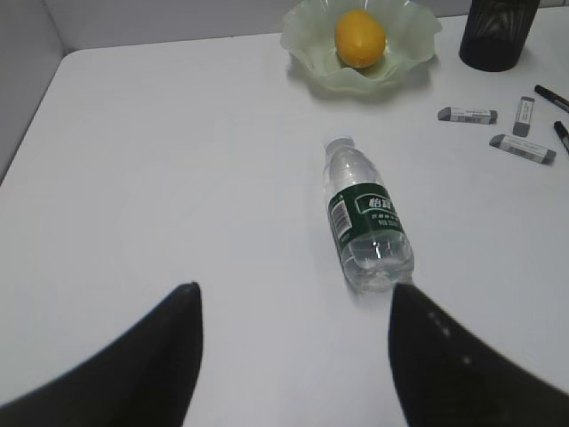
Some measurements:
Q1. how far r the fingers from the bottle
Use cm.
A1. 25.1

